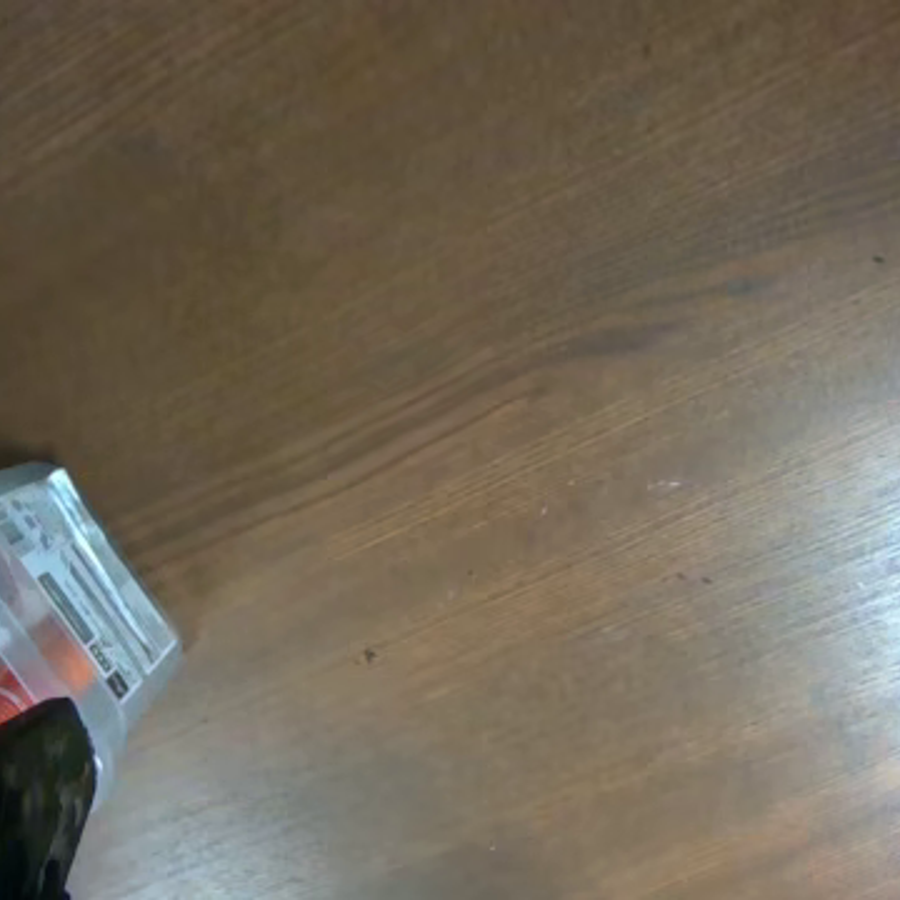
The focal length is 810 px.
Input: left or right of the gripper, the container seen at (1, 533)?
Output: left
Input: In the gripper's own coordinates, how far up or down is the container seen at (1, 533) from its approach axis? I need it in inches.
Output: down: 3.1 in
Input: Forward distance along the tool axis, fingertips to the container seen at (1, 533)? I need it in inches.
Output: 7.0 in
